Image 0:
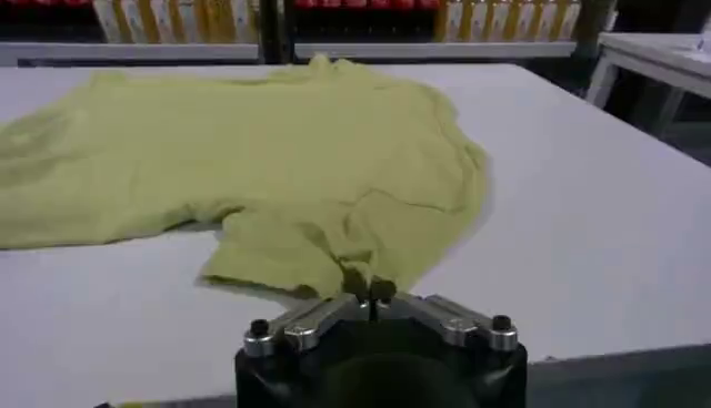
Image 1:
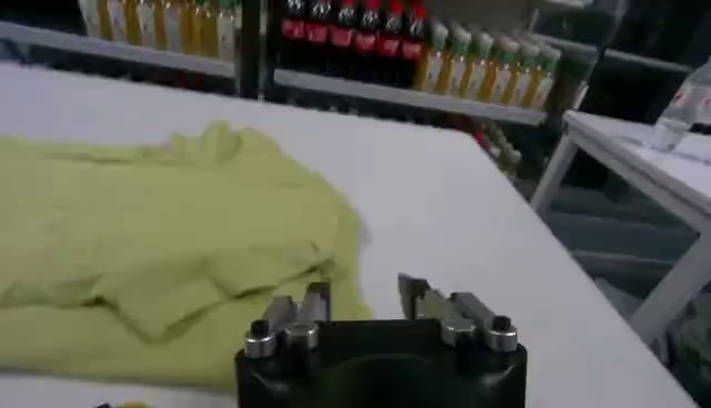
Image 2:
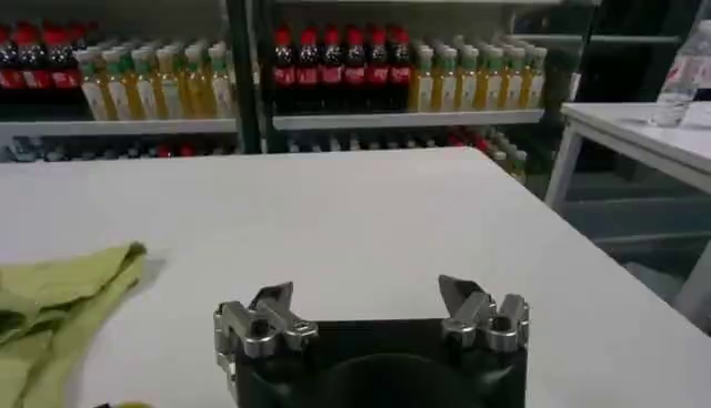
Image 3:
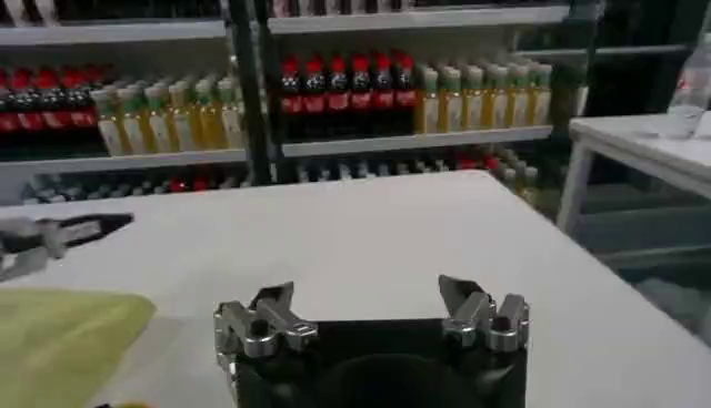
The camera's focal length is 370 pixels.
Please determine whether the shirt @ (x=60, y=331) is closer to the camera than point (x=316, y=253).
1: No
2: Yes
2: Yes
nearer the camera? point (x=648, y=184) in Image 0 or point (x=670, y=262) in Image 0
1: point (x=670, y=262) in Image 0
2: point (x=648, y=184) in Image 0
1: point (x=670, y=262) in Image 0
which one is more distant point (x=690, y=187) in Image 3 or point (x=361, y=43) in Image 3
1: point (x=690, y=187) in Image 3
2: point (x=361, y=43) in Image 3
2: point (x=361, y=43) in Image 3
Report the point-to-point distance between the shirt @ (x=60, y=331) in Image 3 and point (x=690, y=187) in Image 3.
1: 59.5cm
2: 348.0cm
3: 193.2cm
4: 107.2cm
4: 107.2cm
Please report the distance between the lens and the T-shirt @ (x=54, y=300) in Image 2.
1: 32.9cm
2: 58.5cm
1: 32.9cm
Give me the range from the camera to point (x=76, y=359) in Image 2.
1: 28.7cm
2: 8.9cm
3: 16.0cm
1: 28.7cm
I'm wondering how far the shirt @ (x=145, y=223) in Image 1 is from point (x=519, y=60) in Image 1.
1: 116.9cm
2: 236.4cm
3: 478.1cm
1: 116.9cm
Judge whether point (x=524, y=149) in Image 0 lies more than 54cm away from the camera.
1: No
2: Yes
1: No
